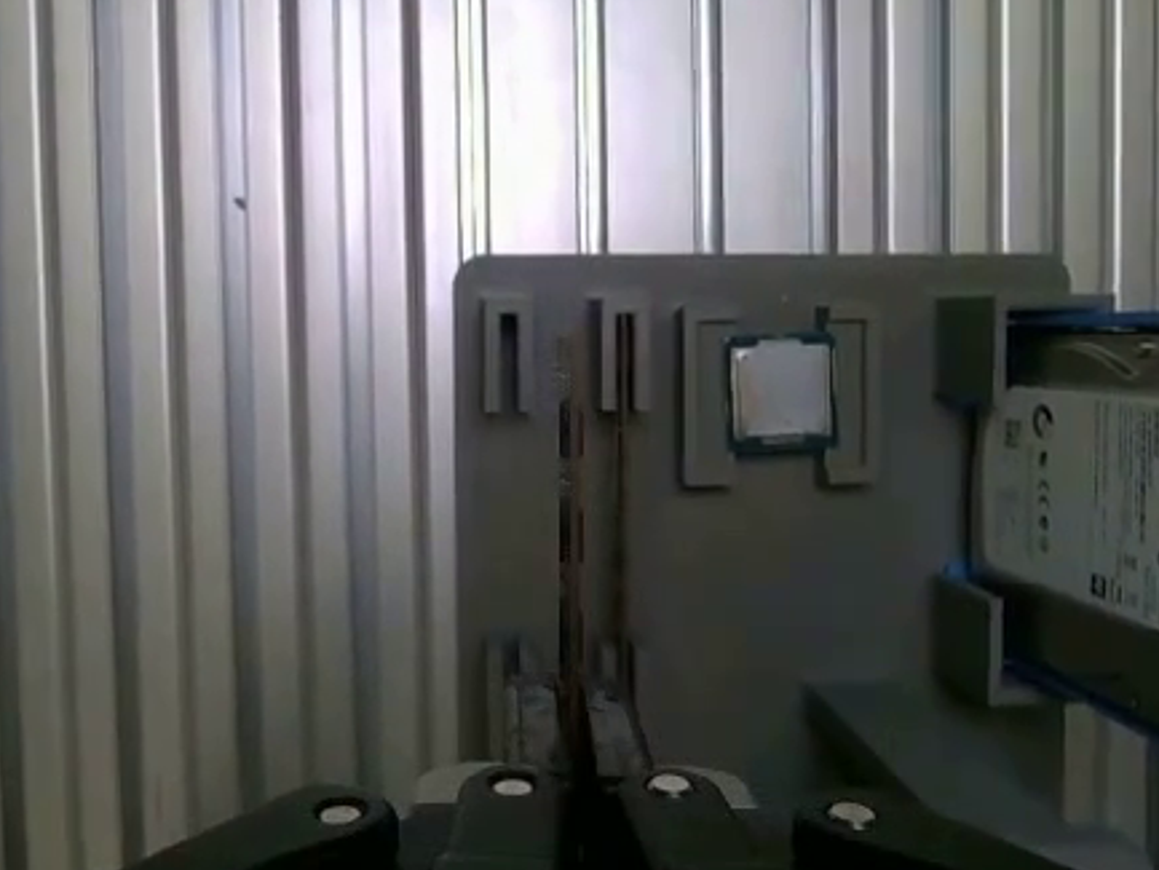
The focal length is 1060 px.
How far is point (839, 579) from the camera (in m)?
0.351
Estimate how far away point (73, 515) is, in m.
0.346
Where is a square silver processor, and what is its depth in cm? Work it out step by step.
Pixel: (777, 376)
Edge pixels: (779, 339), (783, 449)
Size in the image = √((783 − 779)² + (449 − 339)²) = 110 px
Physical size ≈ 3.5 cm
Distance = focal length × physical size / size in the image = 1060 × 3.5 / 110 = 33.7 cm
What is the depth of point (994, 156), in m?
0.355
